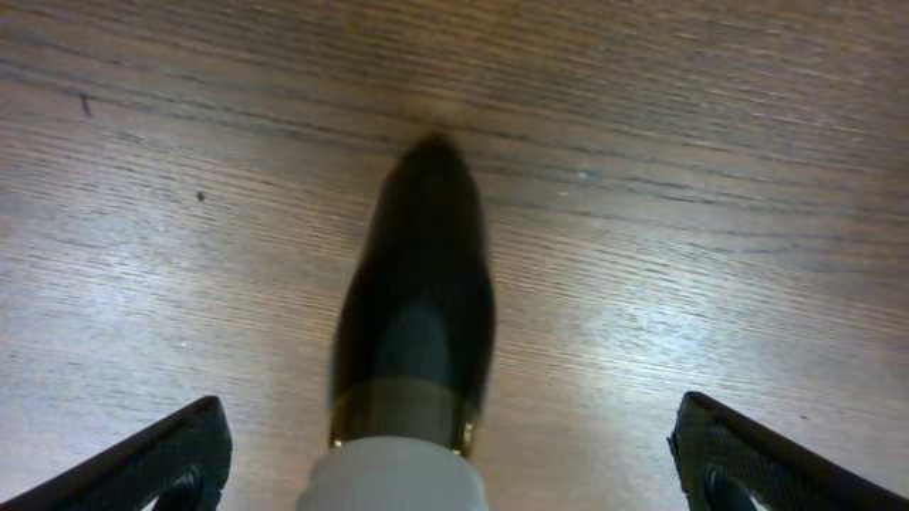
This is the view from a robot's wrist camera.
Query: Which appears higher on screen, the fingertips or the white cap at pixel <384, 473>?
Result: the fingertips
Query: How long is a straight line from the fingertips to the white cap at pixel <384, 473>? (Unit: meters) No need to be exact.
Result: 0.03 meters
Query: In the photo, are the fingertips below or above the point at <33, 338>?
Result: below
